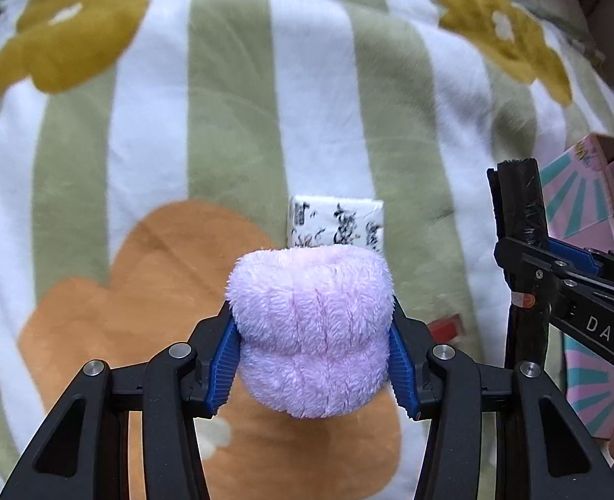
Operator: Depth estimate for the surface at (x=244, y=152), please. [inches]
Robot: 8 inches
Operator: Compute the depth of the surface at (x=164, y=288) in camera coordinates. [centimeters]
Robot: 19 centimeters
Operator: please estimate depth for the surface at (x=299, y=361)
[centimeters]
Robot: 9 centimeters
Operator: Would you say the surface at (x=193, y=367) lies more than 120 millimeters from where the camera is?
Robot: Nope
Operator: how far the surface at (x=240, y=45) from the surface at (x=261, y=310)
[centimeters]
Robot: 21 centimeters
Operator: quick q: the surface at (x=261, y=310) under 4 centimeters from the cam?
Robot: Nope
